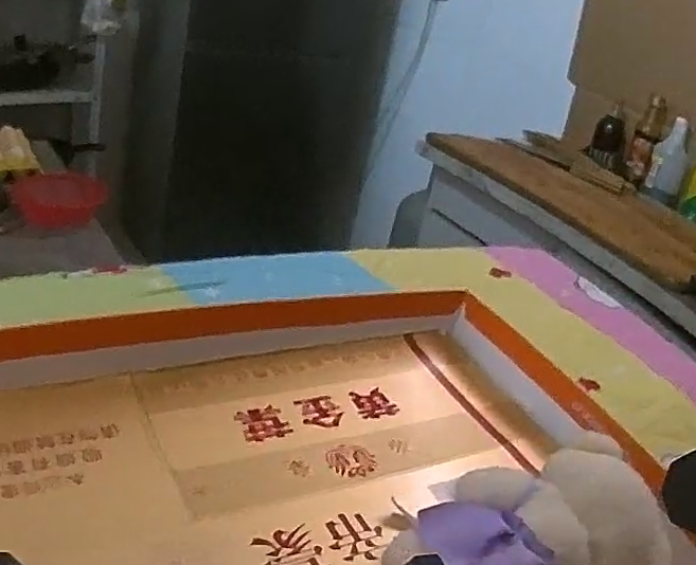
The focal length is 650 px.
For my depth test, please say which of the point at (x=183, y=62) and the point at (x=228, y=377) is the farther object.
the point at (x=183, y=62)

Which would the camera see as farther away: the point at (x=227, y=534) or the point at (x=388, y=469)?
the point at (x=388, y=469)

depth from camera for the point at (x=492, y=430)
11.8 inches

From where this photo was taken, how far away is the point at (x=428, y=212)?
52.1 inches

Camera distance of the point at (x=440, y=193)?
50.4 inches

